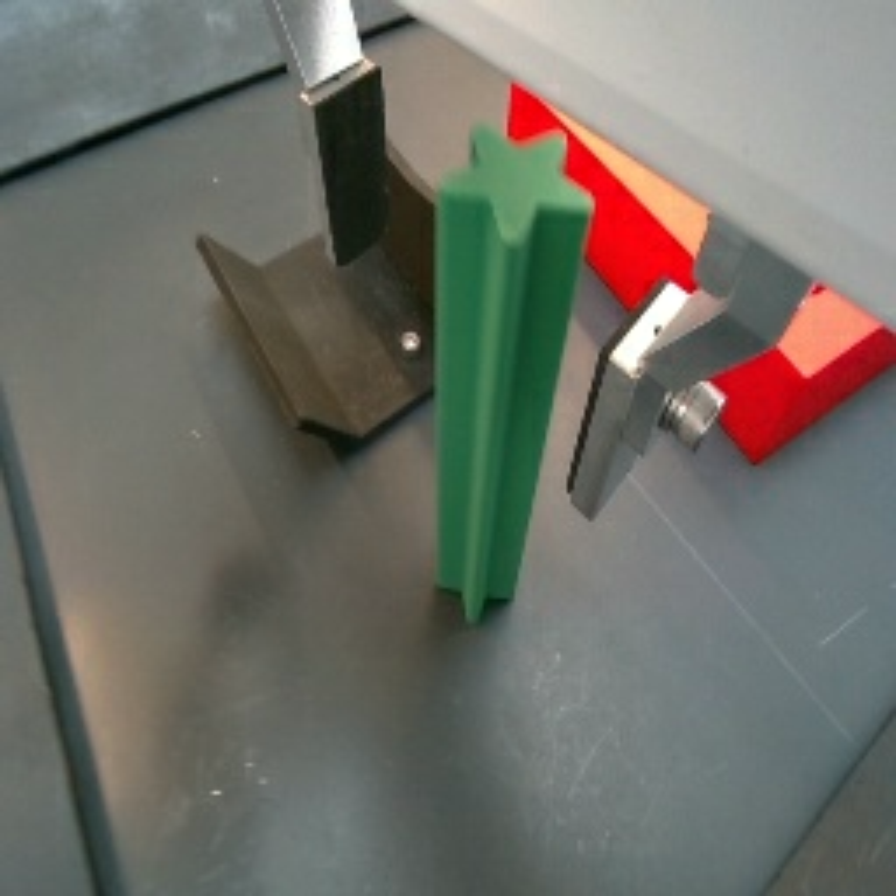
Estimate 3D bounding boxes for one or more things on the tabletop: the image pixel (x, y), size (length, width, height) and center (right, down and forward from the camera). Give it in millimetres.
1. green star-shaped prism: [512, 229]; [31, 30, 150]; [12, 0, 183] mm

